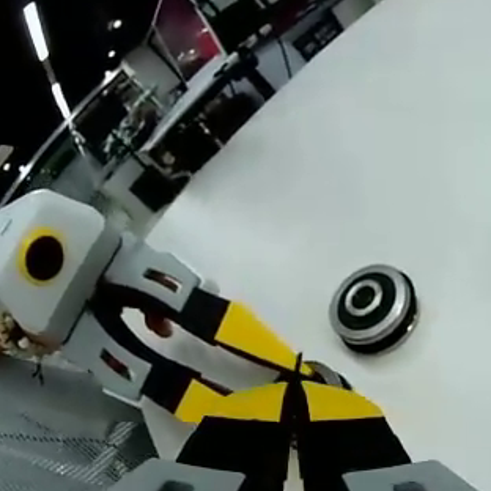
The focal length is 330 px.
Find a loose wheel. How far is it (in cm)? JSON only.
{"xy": [373, 307], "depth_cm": 14.5}
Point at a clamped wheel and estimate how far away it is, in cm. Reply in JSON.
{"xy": [329, 373], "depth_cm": 14.2}
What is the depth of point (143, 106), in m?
3.79
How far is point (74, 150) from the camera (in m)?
4.11
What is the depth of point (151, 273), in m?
0.17
